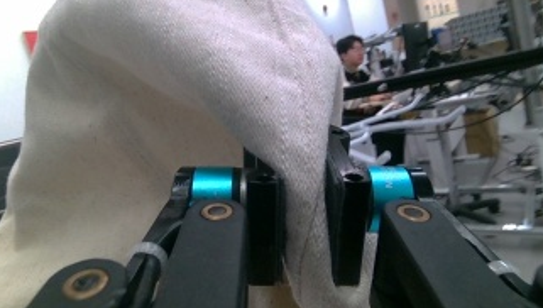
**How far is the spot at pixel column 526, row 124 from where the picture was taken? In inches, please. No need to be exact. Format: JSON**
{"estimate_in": 73}

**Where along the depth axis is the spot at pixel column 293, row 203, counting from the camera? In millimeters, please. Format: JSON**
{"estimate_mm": 89}

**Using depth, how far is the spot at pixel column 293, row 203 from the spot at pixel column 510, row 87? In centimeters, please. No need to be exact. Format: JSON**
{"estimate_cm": 182}

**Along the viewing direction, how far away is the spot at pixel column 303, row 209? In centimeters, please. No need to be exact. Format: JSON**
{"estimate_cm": 9}

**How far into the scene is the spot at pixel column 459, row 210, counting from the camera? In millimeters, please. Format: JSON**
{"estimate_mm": 2143}

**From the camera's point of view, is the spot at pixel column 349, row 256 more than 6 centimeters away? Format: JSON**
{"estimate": true}

